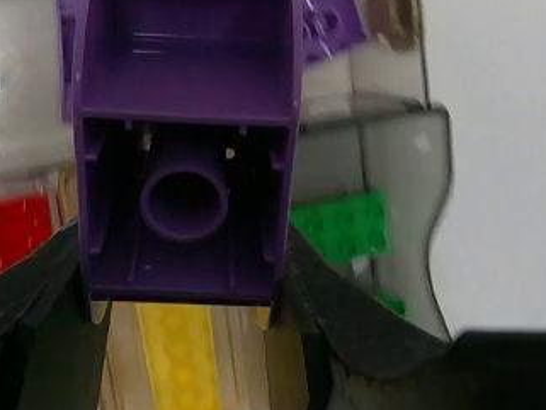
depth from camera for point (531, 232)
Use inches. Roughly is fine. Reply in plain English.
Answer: The distance between the lens and point (531, 232) is 15 in.
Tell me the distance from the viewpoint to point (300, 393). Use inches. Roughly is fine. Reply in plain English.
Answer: The z-distance from the camera to point (300, 393) is 3 in.
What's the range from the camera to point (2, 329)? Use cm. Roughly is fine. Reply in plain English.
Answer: The estimated depth of point (2, 329) from the camera is 8 cm.
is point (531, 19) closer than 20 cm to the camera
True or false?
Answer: False
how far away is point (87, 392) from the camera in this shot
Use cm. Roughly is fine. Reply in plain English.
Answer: The z-distance from the camera to point (87, 392) is 12 cm.
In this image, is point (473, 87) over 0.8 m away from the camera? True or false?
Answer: False
